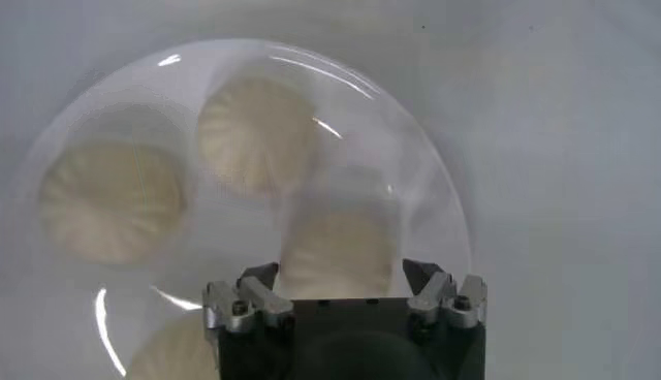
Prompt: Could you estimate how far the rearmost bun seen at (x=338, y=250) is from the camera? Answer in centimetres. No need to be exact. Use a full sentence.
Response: From the lens, the rearmost bun seen at (x=338, y=250) is about 25 cm away.

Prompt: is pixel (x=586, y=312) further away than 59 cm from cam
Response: no

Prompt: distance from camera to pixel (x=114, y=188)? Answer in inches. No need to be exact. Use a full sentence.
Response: The range from the camera to pixel (x=114, y=188) is 9 in.

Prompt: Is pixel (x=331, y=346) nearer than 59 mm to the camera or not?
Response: no

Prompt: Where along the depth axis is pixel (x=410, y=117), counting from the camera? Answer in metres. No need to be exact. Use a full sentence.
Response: Pixel (x=410, y=117) sits 0.25 m from the camera.

